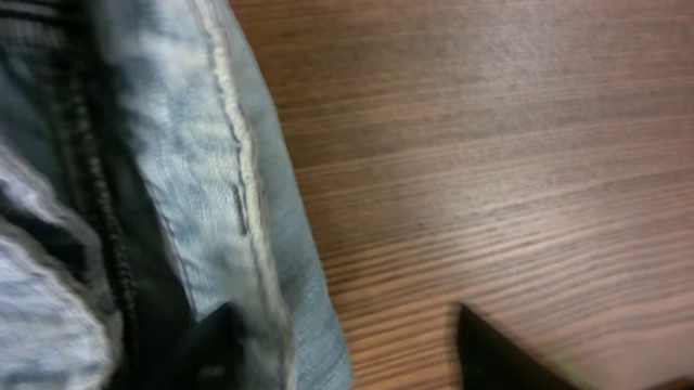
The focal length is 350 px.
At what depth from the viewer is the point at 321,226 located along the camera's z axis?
0.16 meters

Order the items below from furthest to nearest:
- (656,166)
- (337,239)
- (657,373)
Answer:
1. (657,373)
2. (656,166)
3. (337,239)

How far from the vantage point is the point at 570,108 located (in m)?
0.17

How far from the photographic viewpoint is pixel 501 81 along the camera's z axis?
0.15 m

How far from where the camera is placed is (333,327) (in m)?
0.17

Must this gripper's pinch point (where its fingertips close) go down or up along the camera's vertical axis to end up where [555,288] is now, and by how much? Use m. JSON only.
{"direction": "down", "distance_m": 0.023}

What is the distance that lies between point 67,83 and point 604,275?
28.6cm

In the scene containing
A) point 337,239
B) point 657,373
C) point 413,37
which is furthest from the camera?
point 657,373

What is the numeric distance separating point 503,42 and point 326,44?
76mm

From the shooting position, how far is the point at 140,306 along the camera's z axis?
0.13 metres

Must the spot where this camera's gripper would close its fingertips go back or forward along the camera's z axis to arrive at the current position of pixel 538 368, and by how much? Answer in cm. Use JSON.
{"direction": "back", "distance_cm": 3.5}

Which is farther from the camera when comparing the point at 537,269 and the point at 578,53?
the point at 537,269

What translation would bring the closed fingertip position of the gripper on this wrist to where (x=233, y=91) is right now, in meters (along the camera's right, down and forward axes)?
(-0.034, -0.066, 0.012)

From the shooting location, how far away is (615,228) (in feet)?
0.67

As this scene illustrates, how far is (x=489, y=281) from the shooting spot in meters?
0.20

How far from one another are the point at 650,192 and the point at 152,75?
255 millimetres

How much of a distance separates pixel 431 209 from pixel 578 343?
0.552 ft

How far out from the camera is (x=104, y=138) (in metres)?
0.11

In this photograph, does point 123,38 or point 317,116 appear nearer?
point 123,38

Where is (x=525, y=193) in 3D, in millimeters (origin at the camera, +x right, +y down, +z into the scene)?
(91, -1, 180)

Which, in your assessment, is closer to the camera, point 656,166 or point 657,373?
point 656,166

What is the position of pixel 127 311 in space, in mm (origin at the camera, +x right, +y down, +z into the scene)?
(-82, 43, 130)

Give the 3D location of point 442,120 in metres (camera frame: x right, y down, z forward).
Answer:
(0.042, -0.033, 0.154)

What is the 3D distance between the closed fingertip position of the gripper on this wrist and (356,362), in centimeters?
11.7

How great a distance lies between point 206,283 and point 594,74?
19.2 cm

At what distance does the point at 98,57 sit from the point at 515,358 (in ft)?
0.45

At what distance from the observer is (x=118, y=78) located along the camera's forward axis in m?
0.11
